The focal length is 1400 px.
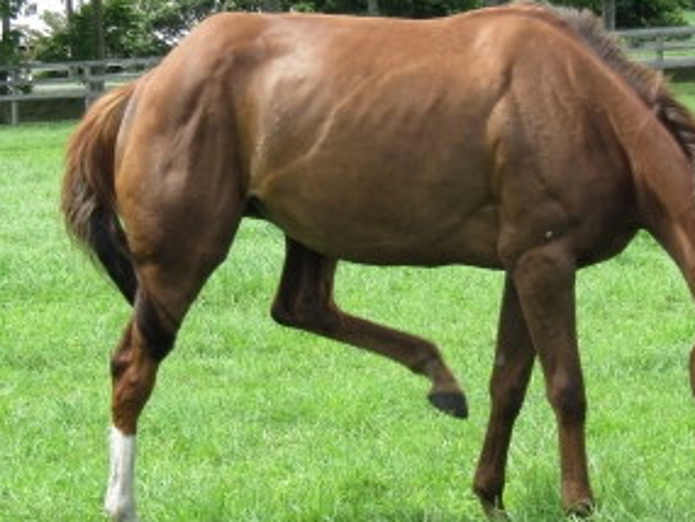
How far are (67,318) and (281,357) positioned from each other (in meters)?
1.63

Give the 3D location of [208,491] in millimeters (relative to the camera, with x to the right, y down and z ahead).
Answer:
(-542, 895, 5519)

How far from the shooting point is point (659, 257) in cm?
1062

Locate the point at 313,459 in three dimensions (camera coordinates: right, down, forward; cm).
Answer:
(-15, 85, 609)

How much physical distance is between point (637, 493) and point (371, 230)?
140 centimetres

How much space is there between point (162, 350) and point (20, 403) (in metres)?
1.86

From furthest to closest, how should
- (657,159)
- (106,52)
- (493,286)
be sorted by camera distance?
(106,52) > (493,286) > (657,159)

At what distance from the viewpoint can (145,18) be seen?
155 feet

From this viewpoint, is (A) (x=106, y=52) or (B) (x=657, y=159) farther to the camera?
(A) (x=106, y=52)

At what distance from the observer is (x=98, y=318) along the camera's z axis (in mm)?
9018

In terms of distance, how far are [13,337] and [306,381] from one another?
2.06 metres

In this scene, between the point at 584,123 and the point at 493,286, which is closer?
the point at 584,123

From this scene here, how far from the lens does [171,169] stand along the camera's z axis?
555 centimetres

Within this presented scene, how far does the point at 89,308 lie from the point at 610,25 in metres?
33.0

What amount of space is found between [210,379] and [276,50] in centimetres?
252

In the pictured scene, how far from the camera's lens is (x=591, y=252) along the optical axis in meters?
5.36

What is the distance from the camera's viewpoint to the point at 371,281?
1013 cm

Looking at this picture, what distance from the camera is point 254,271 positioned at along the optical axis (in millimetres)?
10155

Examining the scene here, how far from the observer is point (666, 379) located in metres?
7.47

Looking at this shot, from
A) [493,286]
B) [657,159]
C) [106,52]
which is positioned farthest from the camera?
[106,52]

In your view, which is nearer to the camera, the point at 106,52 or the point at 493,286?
the point at 493,286

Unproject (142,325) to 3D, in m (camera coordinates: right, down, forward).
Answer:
(-0.81, 0.25, 5.52)

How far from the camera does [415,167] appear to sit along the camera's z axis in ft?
17.6
